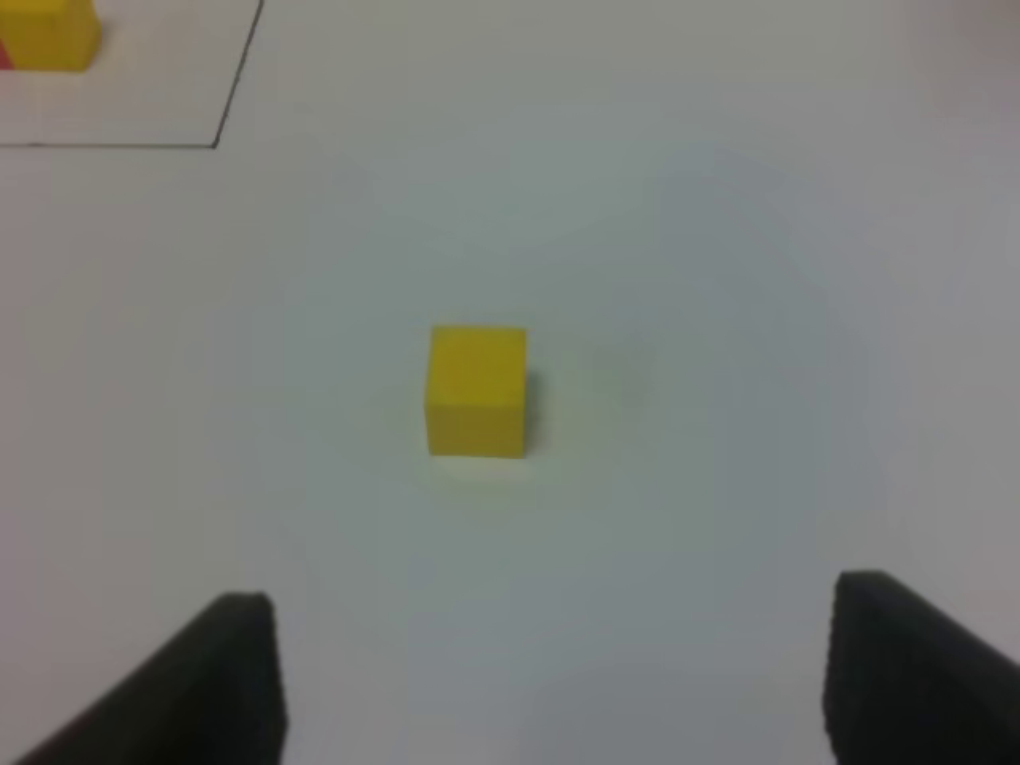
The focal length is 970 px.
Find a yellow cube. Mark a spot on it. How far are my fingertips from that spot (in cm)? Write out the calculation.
Where the fingertips would meet: at (533, 625), depth ≈ 12.0 cm
Yellow cube: at (480, 362), depth ≈ 39.1 cm
Forward = object depth − fingertip depth = 39.1 − 12.0 = 27.1 cm
Right of the fingertips ≈ -1.6 cm
Down from the fingertips ≈ -3.8 cm
Distance = √(forward² + right² + down²) = √(27.1² + (-1.6)² + (-3.8)²) = 27.4 cm
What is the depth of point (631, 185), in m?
0.512
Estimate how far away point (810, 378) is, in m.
0.435
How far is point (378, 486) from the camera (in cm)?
39.7
